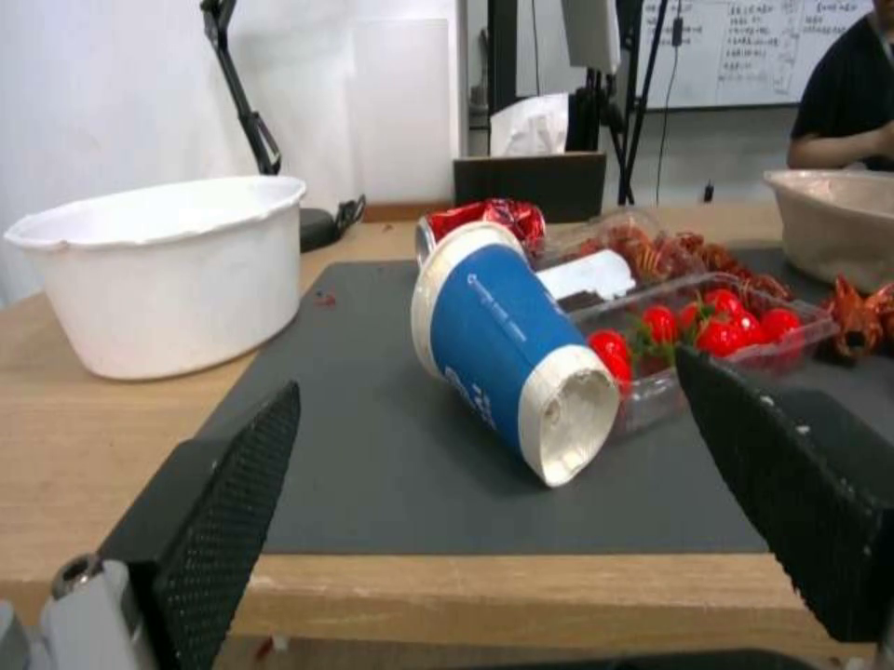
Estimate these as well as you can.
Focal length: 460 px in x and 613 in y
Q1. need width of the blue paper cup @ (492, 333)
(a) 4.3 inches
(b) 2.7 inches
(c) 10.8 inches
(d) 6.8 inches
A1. b

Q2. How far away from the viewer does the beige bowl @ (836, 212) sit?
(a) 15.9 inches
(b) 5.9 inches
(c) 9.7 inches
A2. a

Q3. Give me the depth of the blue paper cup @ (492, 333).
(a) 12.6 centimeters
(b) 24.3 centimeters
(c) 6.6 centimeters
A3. b

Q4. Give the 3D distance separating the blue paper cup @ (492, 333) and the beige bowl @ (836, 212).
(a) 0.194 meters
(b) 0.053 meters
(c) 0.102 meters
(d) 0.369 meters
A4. d

